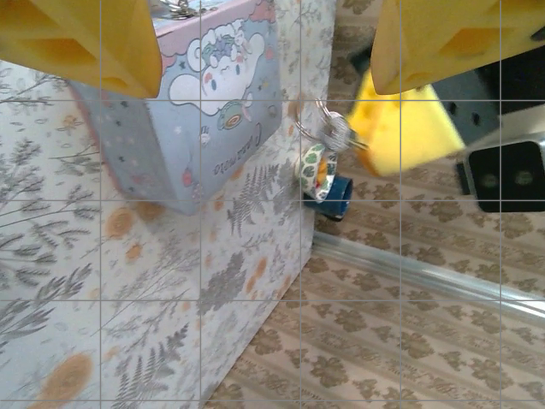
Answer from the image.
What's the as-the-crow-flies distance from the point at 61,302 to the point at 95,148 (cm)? 12.5 centimeters
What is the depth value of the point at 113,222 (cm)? 28.9 centimeters
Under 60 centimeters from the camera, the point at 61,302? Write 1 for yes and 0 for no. 1
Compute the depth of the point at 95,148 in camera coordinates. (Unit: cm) 25.7 centimeters
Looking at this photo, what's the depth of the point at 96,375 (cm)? 31.3 centimeters
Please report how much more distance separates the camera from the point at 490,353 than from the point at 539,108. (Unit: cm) 48.7 centimeters
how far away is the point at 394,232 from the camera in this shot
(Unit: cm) 85.4 centimeters
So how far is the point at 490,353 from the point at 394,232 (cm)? 32.2 centimeters
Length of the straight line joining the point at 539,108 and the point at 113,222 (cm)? 30.9 centimeters
